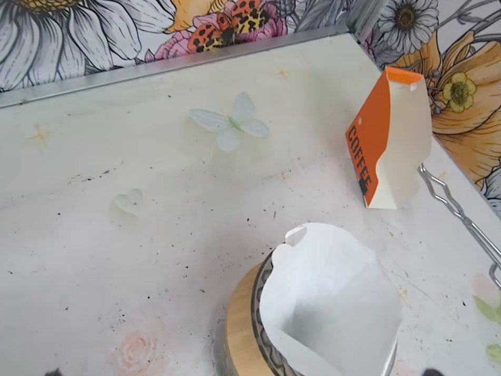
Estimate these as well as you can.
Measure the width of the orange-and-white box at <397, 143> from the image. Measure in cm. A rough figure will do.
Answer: 12 centimetres
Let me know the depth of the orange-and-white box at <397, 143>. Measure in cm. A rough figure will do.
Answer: 46 centimetres
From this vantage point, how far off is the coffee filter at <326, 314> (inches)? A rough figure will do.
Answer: 12 inches
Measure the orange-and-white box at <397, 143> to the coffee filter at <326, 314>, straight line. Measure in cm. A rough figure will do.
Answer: 26 centimetres
